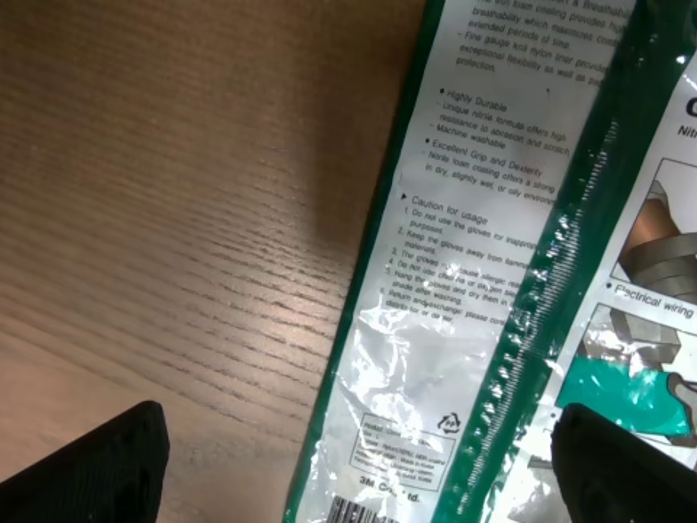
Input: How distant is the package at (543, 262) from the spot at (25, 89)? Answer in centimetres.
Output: Approx. 18.6 cm
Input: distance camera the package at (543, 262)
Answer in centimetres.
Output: Approx. 14.7 cm
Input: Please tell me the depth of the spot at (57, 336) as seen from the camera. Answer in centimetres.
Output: Approx. 18.7 cm
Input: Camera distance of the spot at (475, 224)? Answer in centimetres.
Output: Approx. 14.8 cm
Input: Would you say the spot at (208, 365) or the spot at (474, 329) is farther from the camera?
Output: The spot at (208, 365)
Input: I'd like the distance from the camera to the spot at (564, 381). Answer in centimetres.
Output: Approx. 15.5 cm
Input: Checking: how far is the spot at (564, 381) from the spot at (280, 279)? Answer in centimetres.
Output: Approx. 10.3 cm
